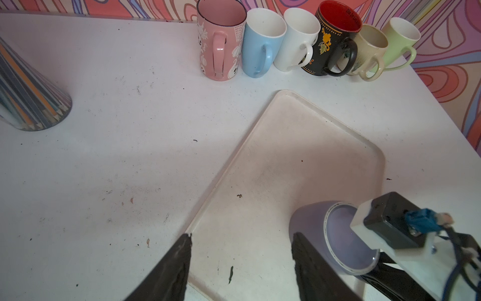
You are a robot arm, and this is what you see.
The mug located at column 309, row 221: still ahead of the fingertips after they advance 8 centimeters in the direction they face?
yes
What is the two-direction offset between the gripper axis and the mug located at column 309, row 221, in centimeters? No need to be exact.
right 10; down 10
